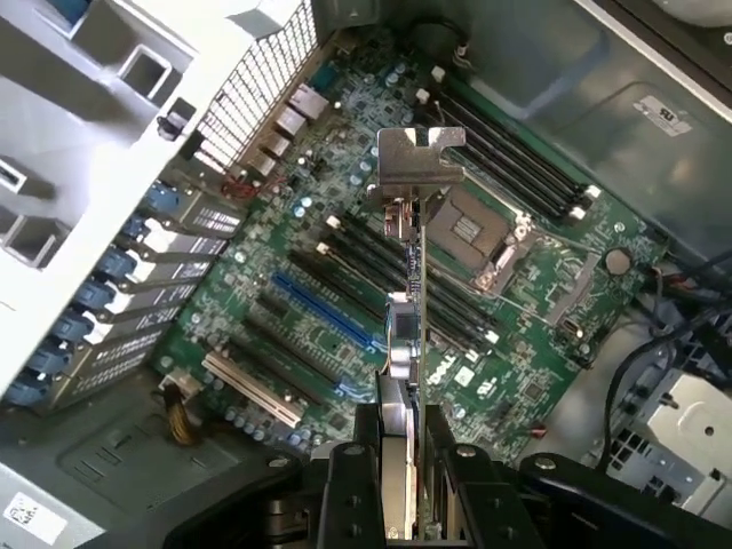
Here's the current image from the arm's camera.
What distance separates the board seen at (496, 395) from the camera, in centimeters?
35.6 cm
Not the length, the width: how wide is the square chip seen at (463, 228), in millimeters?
53 mm
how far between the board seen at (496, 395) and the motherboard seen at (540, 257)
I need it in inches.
4.5 in
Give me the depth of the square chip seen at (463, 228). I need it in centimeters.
34.9 cm
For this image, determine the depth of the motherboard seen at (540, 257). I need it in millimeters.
353 mm
